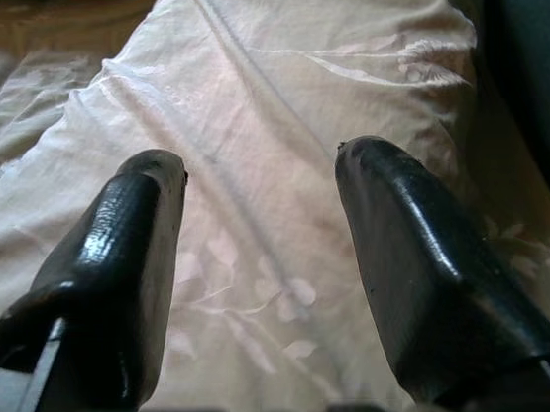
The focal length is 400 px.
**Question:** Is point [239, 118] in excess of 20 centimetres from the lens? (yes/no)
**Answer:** Yes.

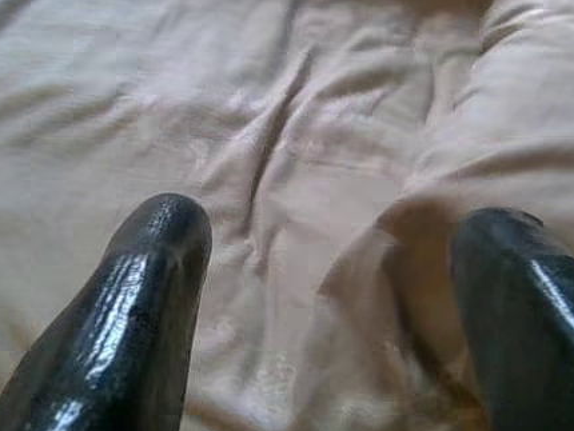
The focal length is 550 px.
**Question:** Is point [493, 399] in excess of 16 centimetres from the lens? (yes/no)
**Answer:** No.

